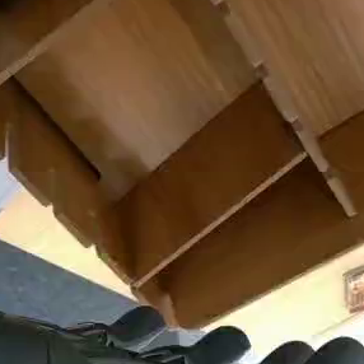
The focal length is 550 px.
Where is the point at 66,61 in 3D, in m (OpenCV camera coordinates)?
(-0.050, -0.052, 0.249)

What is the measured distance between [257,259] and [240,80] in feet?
0.269

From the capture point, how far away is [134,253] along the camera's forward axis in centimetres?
25.3

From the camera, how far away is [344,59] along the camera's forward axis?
9.81 inches

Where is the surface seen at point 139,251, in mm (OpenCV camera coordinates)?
(-19, 32, 252)

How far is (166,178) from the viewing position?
0.869ft

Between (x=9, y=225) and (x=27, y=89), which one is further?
(x=9, y=225)

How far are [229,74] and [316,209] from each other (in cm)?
7.2

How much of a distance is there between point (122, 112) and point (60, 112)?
29 millimetres

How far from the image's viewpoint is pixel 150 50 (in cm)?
24.6

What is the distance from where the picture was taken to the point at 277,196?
0.263m

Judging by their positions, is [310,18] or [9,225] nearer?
[310,18]

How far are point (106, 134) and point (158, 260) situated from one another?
0.067 m

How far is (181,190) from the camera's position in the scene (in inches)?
9.98

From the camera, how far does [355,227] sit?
23.0 cm

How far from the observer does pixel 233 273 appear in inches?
10.05

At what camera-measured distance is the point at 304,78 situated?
0.252 metres

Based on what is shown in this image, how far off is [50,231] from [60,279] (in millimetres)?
1439

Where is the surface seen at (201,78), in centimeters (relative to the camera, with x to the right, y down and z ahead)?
(0.9, -4.6, 25.2)

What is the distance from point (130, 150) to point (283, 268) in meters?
0.092

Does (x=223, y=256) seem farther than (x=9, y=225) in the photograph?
No
